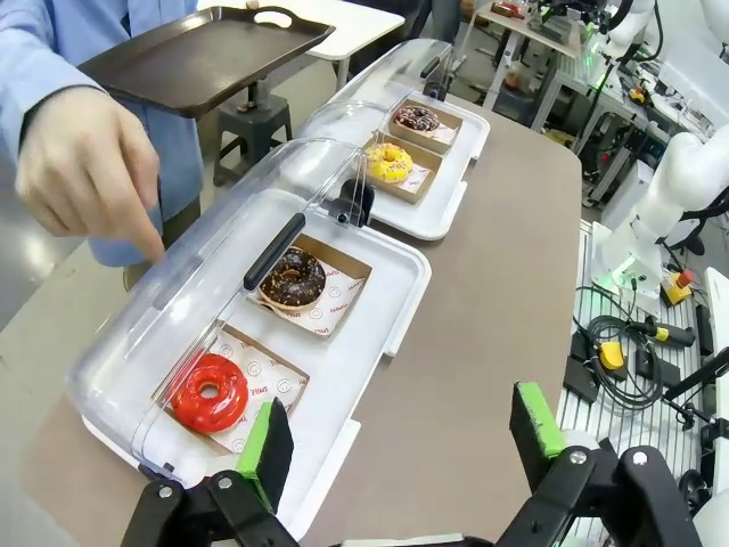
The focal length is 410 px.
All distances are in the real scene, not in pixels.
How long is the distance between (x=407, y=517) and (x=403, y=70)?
2.208ft

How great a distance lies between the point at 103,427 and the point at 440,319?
450mm

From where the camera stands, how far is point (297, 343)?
0.518 metres

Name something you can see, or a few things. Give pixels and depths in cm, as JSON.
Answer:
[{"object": "red donut", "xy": [209, 391], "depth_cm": 44.0}, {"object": "floor", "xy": [25, 393], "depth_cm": 112.0}]

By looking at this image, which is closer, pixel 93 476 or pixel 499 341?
pixel 93 476

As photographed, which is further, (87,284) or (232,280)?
(87,284)

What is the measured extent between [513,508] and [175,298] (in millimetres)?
455

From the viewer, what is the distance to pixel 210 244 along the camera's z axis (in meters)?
0.379

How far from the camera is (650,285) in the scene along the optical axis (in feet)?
2.819

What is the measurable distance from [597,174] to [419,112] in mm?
2053

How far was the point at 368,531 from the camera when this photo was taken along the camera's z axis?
403 mm

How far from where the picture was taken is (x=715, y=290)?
87.2 cm

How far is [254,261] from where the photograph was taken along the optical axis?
1.152ft

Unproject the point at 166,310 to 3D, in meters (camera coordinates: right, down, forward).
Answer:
(-0.171, 0.028, 0.332)

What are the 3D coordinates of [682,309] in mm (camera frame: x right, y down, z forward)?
(873, 84, 886)

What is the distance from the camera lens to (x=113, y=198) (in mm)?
209

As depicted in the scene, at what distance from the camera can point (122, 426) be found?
27.1 cm

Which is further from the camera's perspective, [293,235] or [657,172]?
[657,172]
